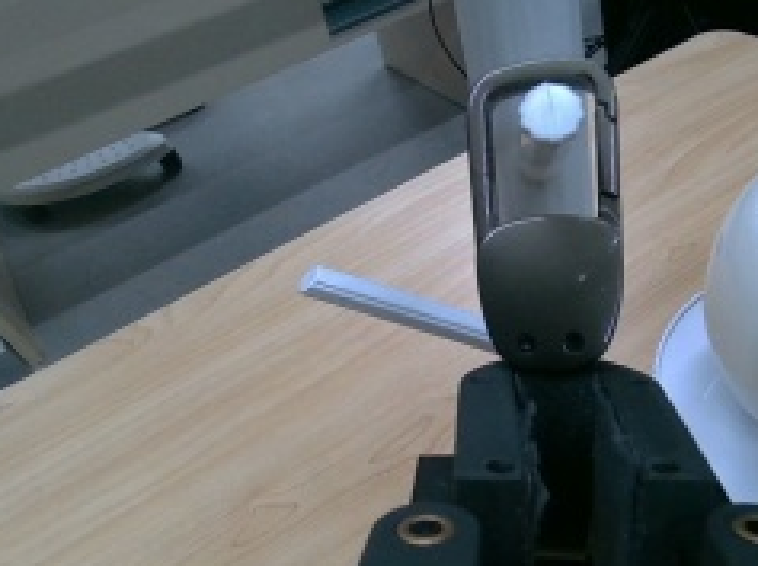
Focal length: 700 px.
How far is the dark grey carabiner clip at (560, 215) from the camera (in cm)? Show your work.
Actual size ≈ 2.4 cm
Edge pixels: (473, 220), (617, 212)
Size in pixels = sqrt((617 - 473)^2 + (220 - 212)^2) = 144 px
Distance from the camera = focal length * actual size / size in pixels = 700 * 2.4 / 144 = 11.7 cm
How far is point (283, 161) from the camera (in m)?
1.709
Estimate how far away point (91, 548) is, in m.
0.310
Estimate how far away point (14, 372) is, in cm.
126.2
